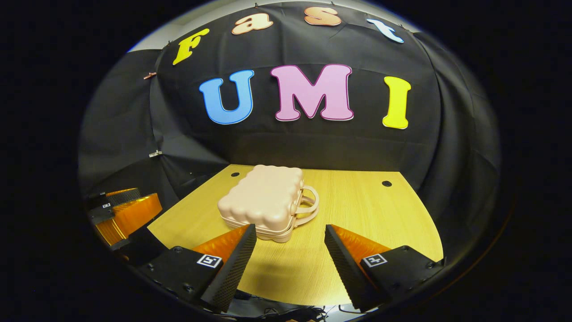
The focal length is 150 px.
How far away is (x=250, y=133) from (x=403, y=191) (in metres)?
0.86

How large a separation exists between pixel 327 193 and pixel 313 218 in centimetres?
20.3

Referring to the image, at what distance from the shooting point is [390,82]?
422 millimetres

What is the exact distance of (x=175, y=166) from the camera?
0.73m

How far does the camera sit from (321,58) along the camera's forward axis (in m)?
0.45

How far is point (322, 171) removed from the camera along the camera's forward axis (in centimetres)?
79.6

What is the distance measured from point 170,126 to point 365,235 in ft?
3.79

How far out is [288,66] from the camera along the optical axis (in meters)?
0.49

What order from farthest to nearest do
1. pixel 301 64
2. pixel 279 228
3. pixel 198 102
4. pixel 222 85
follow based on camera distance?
pixel 198 102, pixel 222 85, pixel 301 64, pixel 279 228

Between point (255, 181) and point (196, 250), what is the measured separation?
0.40 m

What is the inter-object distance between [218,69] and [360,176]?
3.242 ft

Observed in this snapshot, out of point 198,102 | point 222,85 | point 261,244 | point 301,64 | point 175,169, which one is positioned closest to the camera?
point 261,244

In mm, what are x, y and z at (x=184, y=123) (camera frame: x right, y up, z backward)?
(-648, 303, -702)

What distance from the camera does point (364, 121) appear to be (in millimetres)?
575

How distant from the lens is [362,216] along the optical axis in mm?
445

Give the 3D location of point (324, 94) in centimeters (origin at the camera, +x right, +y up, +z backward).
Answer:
(16.8, 35.5, -54.2)

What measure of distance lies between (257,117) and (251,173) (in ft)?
1.09

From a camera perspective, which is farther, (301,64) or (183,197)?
(183,197)

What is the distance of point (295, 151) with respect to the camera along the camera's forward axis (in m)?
0.75

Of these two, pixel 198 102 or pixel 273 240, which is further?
pixel 198 102

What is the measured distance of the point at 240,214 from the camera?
0.35 meters

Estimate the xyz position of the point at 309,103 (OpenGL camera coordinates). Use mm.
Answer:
(106, 314, -581)

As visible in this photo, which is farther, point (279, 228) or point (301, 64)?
point (301, 64)
